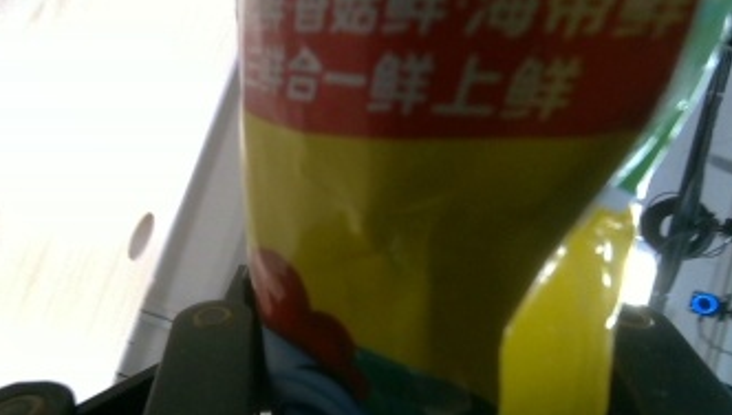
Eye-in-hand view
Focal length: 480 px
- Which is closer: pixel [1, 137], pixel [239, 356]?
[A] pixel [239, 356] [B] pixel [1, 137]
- [A]
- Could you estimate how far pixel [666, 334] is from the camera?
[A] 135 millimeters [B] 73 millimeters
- [B]
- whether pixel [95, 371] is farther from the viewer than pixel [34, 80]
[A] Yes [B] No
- [A]
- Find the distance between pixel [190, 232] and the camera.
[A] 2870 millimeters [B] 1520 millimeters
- [B]
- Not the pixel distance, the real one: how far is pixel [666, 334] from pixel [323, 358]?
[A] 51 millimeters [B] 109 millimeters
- [A]
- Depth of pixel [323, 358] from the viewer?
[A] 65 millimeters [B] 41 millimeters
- [A]
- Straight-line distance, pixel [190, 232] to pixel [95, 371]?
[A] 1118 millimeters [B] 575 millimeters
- [A]
